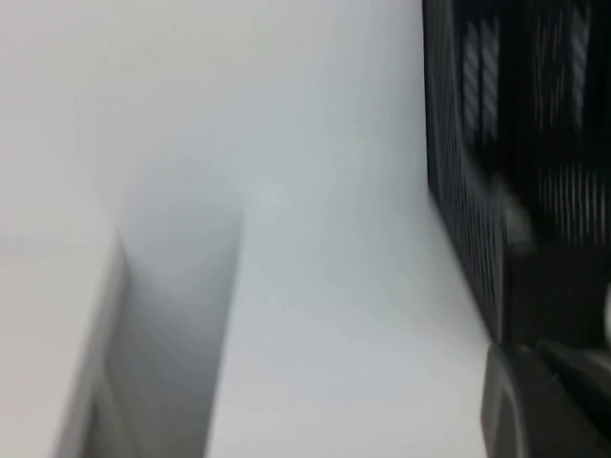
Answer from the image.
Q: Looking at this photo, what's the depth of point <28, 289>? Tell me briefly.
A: Looking through the camera, point <28, 289> is about 591 mm away.
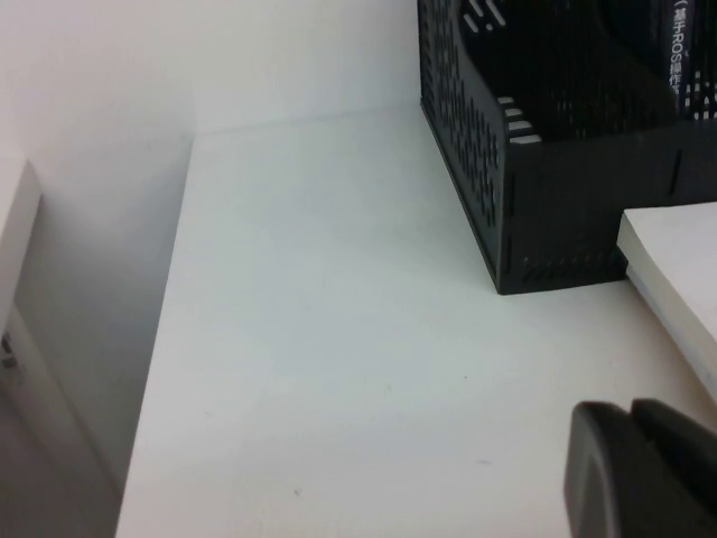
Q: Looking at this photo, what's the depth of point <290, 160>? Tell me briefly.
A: Looking through the camera, point <290, 160> is about 563 mm away.
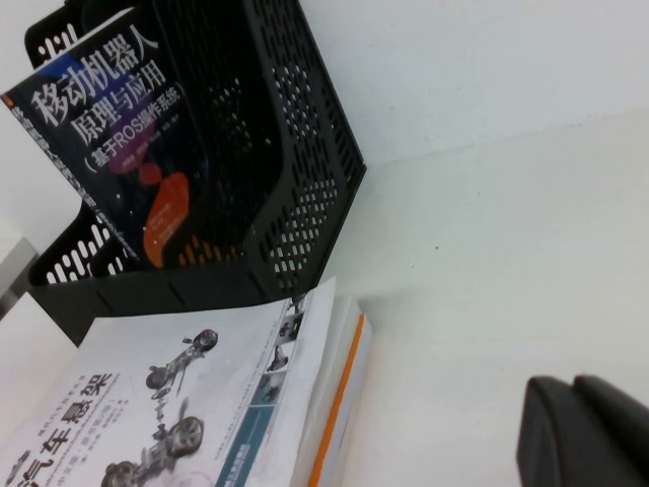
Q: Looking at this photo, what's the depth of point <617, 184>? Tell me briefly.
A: Looking through the camera, point <617, 184> is about 507 mm away.
